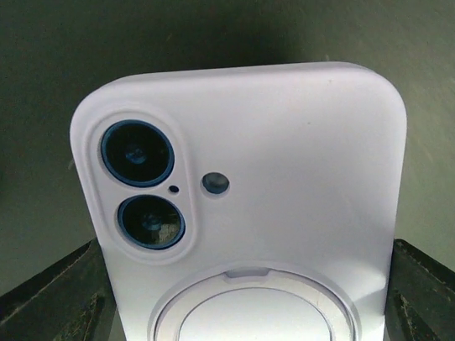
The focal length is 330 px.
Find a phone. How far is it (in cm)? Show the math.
Position in the image: (242, 186)
Edges: (86, 201), (397, 201)
Size in the image = 397 - 86 = 311 px
Physical size: about 7.4 cm
Distance = focal length * physical size / size in the image = 330 * 7.4 / 311 = 7.9 cm
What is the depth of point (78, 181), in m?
0.121
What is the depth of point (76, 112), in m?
0.071
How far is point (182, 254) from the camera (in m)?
0.081
